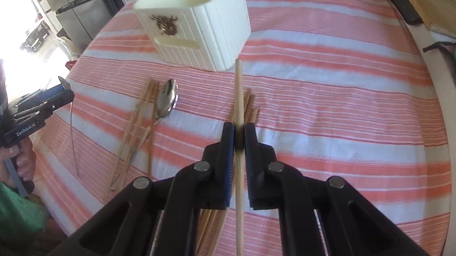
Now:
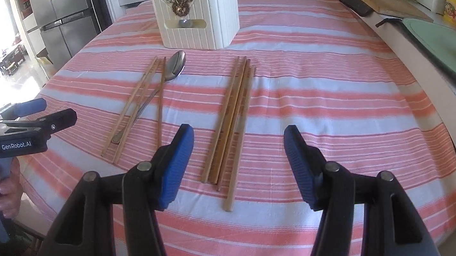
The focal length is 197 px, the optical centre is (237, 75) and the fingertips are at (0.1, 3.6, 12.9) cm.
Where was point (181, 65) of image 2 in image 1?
[172, 100]
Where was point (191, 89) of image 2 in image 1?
[182, 136]
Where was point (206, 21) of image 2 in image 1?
[199, 43]
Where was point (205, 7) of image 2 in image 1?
[194, 28]
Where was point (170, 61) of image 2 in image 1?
[161, 93]
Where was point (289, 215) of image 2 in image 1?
out of view
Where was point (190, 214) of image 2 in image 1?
out of view
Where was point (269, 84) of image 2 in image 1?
[271, 143]
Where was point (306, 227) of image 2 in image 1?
out of view
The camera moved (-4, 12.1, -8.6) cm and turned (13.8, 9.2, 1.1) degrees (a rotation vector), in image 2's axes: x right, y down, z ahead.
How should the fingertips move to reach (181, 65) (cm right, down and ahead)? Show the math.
Match in image 1: (172, 100)
Lens distortion: small
Corrected for the turn = (172, 100) rotated by (-13.8, -9.2, -1.1) degrees = (130, 156)
Shift in y = 156 - 65 = 91 px
Pixels from centre = 156 - 75 = 81 px
Depth = (focal length * move down - pixels from centre * move ahead) / shift = (197 * 12.1 - 81 * (-8.6)) / 91 = (2383.7 - (-696.6)) / 91 = 3080.3 / 91 = 33.8 cm
Right of the camera ≈ -9.9 cm
Down from the camera ≈ -1.8 cm
From the fingertips = (right, down, depth) - fingertips = (-9.9, -1.8, 33.8) - (0.1, 3.6, 12.9) = (-10.0, -5.4, 20.9) cm
Between the fingers? no
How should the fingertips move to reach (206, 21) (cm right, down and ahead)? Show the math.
Match in image 1: (199, 43)
Lens distortion: small
Corrected for the turn = (199, 43) rotated by (-13.8, -9.2, -1.1) degrees = (165, 92)
Shift in y = 92 - 21 = 71 px
Pixels from centre = 92 - 75 = 17 px
Depth = (focal length * move down - pixels from centre * move ahead) / shift = (197 * 12.1 - 17 * (-8.6)) / 71 = (2383.7 - (-146.2)) / 71 = 2529.9 / 71 = 35.6 cm
Right of the camera ≈ -5.8 cm
Down from the camera ≈ -10.2 cm
From the fingertips = (right, down, depth) - fingertips = (-5.8, -10.2, 35.6) - (0.1, 3.6, 12.9) = (-5.9, -13.8, 22.7) cm
Between the fingers? no
